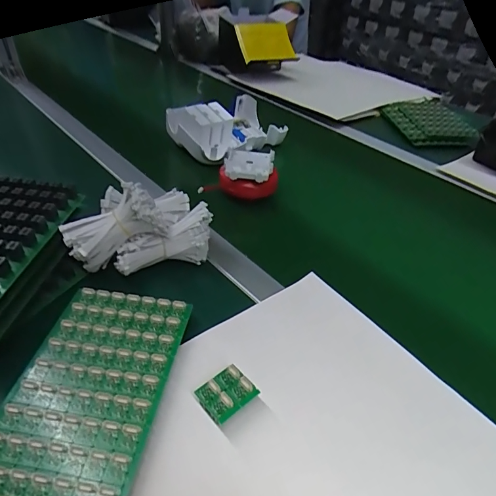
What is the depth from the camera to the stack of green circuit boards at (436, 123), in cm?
84.3
